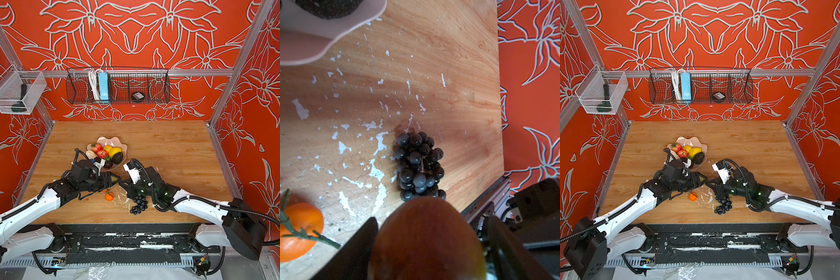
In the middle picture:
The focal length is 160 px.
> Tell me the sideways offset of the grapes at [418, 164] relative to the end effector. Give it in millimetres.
Left 19 mm.
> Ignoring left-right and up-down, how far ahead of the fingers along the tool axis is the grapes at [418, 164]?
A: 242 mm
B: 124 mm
B
